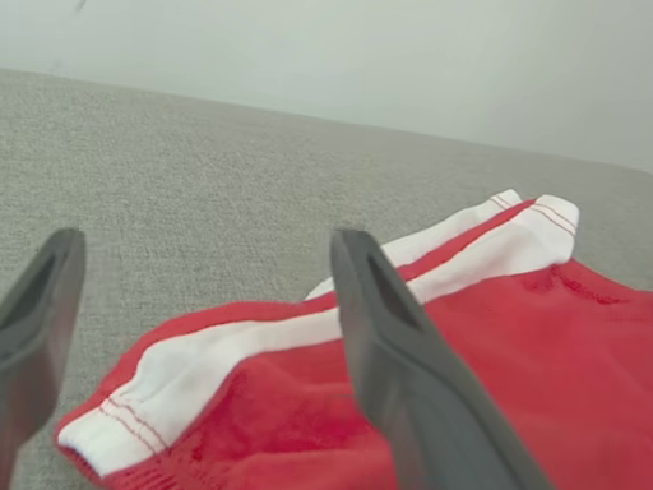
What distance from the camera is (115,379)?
152 millimetres

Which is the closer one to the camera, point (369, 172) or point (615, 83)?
point (369, 172)

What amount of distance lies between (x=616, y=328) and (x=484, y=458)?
0.857ft

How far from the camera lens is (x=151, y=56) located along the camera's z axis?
0.478 metres

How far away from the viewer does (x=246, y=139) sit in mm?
342

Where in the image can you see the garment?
(572, 417)

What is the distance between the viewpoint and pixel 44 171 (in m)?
0.244

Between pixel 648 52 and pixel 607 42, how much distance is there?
6.3 centimetres

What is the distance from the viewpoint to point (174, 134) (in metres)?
0.315

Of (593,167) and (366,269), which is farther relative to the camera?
(593,167)

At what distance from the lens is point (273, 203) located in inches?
11.66

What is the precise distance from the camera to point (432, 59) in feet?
1.954

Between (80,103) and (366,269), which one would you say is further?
(80,103)

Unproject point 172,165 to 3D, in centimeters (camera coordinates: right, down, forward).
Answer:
(-7.3, -3.8, 28.8)

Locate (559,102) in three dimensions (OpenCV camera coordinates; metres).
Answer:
(0.241, -0.150, 0.694)

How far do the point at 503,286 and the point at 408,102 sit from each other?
35.1 cm

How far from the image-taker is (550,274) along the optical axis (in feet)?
1.036

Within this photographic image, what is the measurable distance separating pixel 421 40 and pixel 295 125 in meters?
0.241
